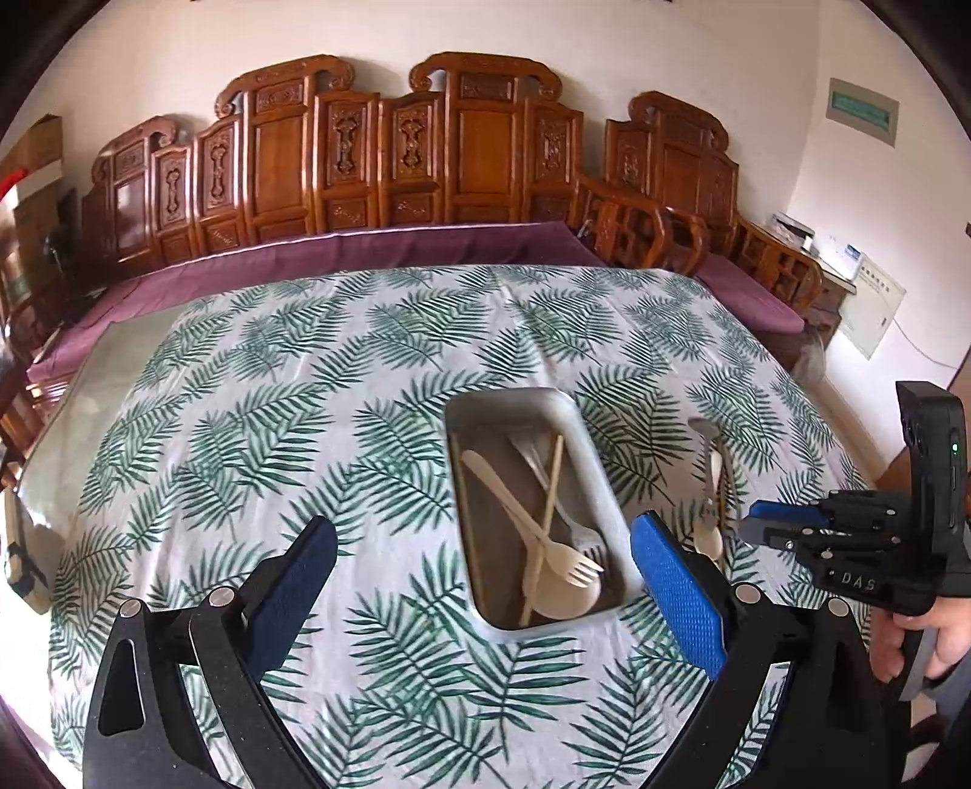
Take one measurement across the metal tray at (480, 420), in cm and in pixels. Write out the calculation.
Actual span: about 12.8 cm
Opposite edges: (459, 521), (615, 498)
Apparent span = sqrt((615 - 459)^2 + (521 - 498)^2) = 158 px
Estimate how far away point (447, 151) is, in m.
1.007
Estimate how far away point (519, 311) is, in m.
0.541
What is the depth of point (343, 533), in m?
0.286
